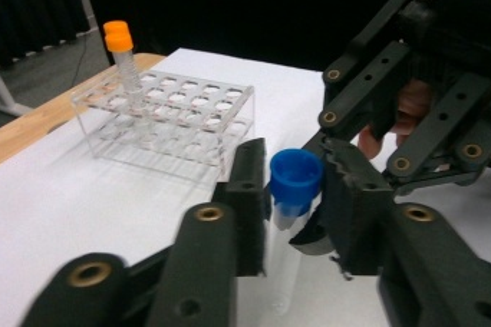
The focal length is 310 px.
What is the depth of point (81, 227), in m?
0.26
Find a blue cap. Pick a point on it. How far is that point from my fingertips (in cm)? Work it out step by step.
Where the fingertips would meet: at (292, 176), depth: about 11.4 cm
Blue cap: at (296, 165), depth: about 9.7 cm
Forward = object depth - fingertip depth = 9.7 - 11.4 = -1.7 cm
Right of the fingertips: about 0.0 cm
Down from the fingertips: about -0.4 cm
Distance = sqrt(forward^2 + right^2 + down^2) = sqrt((-1.7)^2 + 0.0^2 + (-0.4)^2) = 1.7 cm
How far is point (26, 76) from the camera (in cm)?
179.9
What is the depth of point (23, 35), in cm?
194.3
